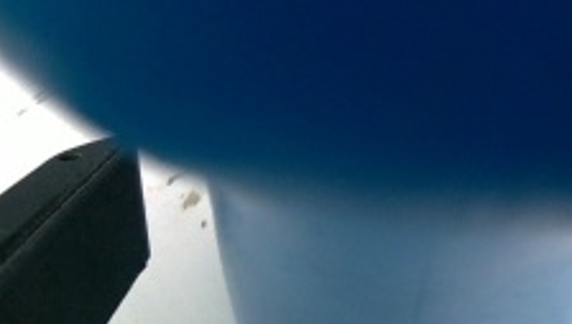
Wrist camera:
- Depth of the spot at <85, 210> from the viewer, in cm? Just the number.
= 7.8
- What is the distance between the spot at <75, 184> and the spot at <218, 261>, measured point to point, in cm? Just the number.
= 9.1
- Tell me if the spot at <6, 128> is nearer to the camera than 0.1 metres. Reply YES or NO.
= NO
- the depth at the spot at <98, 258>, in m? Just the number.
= 0.082
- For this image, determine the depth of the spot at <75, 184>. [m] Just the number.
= 0.079
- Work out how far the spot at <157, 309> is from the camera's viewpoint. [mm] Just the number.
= 161
